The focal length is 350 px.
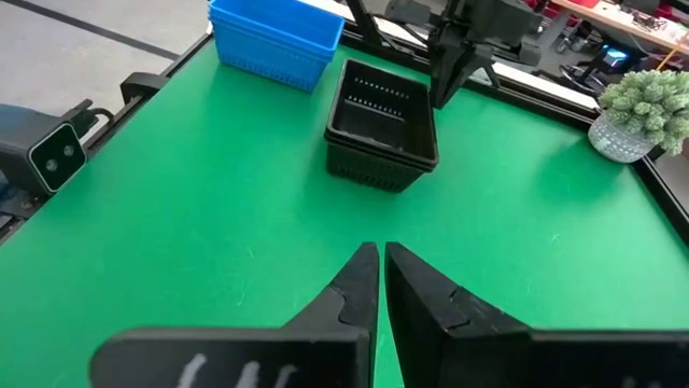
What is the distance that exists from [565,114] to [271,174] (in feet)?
1.800

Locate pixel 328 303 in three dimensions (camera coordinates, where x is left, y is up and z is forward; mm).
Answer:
(3, -20, 67)

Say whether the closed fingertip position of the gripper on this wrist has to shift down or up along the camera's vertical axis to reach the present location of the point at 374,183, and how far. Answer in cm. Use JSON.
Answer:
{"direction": "up", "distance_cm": 3.3}

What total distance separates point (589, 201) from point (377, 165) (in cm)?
33.6

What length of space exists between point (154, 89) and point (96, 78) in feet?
5.081

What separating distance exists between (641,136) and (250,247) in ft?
1.934

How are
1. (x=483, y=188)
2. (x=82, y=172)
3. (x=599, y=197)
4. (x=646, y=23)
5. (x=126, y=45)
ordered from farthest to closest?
(x=646, y=23)
(x=126, y=45)
(x=599, y=197)
(x=483, y=188)
(x=82, y=172)

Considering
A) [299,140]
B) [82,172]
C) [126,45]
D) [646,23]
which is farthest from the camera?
[646,23]

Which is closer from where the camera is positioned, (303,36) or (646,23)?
(303,36)

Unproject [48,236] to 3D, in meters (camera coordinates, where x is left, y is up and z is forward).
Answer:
(0.210, -0.028, 0.244)

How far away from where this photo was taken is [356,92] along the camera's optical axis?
0.440m

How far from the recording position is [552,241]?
399 millimetres

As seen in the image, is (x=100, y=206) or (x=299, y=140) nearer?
(x=100, y=206)

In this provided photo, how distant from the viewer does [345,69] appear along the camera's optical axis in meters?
0.382

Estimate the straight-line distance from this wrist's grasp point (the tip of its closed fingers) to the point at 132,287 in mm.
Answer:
208

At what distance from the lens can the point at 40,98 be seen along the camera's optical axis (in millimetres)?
1390

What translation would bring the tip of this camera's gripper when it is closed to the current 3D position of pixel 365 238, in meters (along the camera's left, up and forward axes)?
(-0.007, -0.020, 0.215)

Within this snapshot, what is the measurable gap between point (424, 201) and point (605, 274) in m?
0.221

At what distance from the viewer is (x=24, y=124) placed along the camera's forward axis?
0.812ft

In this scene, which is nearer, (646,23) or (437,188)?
(437,188)

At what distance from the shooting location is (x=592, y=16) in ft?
6.245

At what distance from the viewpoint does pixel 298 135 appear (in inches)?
15.54

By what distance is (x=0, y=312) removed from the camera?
20.8 cm

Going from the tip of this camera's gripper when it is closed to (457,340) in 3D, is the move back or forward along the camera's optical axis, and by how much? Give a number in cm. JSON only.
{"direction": "back", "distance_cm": 5.4}

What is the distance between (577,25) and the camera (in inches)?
131.92

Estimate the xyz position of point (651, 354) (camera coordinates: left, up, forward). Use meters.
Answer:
(-0.031, -0.016, 0.036)

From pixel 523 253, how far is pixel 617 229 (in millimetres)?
185
